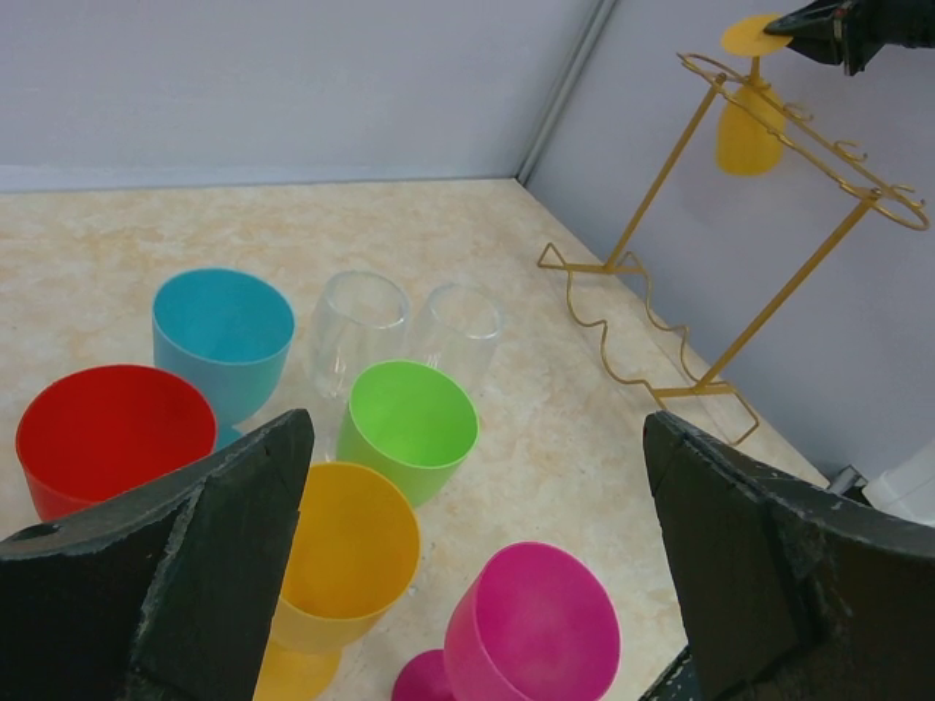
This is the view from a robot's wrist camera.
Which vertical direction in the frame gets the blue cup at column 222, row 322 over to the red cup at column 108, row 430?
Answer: down
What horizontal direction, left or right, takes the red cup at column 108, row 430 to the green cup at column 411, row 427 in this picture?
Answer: right
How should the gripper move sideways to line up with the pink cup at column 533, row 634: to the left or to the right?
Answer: right
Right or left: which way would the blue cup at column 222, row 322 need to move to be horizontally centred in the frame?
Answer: right
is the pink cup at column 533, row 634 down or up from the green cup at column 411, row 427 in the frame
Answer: down
